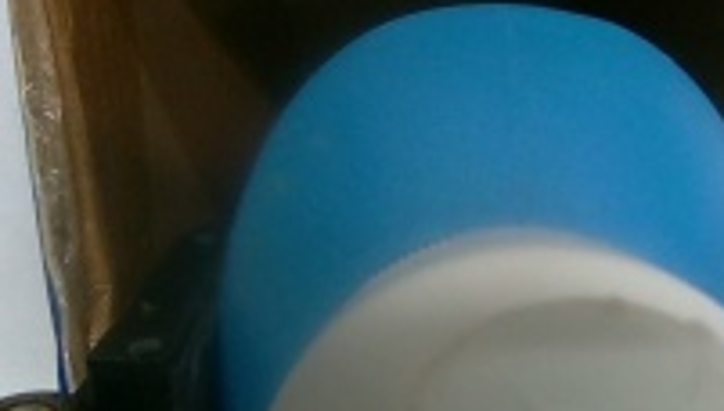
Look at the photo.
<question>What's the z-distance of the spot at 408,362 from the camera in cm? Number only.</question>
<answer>5.8</answer>
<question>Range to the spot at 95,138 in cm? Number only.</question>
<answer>10.1</answer>
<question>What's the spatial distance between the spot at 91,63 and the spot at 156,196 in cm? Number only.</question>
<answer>1.9</answer>
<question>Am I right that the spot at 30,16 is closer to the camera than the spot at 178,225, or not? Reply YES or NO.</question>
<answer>YES.</answer>
